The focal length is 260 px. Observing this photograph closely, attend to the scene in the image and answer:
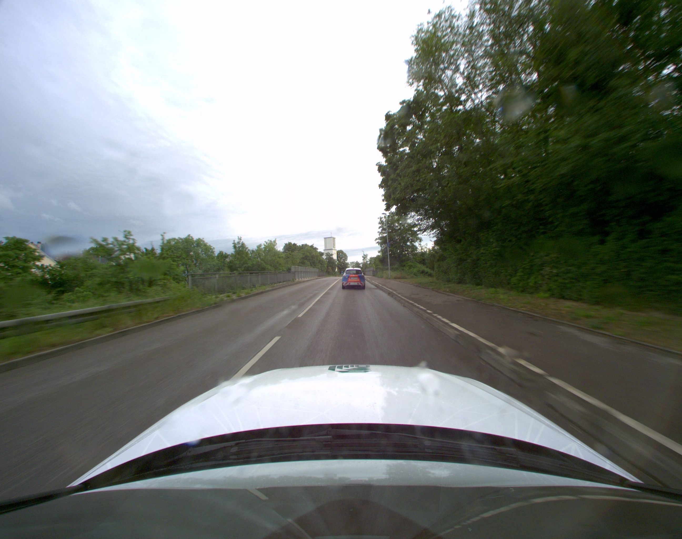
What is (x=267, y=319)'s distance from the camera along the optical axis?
7658mm

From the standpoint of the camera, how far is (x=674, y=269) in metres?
5.14

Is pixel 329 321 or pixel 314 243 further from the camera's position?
pixel 314 243

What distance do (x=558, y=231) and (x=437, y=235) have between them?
13.9 metres

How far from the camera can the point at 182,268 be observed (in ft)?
39.8

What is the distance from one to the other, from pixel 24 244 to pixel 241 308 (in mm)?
36151

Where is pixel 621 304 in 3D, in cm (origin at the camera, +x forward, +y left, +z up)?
(608, -657, -87)

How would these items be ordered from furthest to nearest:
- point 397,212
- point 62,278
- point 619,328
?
1. point 62,278
2. point 397,212
3. point 619,328

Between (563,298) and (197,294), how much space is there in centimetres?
1285

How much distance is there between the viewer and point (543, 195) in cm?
829

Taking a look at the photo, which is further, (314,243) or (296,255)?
(314,243)

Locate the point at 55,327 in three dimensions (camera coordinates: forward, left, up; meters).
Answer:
(5.27, 5.98, -1.20)

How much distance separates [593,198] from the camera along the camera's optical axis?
684 centimetres

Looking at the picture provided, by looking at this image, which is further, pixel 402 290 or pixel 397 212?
pixel 397 212

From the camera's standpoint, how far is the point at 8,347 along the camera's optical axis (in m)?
4.51

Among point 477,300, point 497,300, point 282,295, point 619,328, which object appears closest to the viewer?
point 619,328

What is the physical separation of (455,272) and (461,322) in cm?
1032

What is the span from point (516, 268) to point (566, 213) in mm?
2982

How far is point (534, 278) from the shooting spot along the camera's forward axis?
8.93 metres

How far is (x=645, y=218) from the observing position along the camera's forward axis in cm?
586

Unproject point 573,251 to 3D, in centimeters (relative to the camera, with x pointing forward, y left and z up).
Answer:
(739, -659, 48)

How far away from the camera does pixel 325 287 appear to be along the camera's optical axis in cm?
1954

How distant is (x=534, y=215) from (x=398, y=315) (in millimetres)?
7819
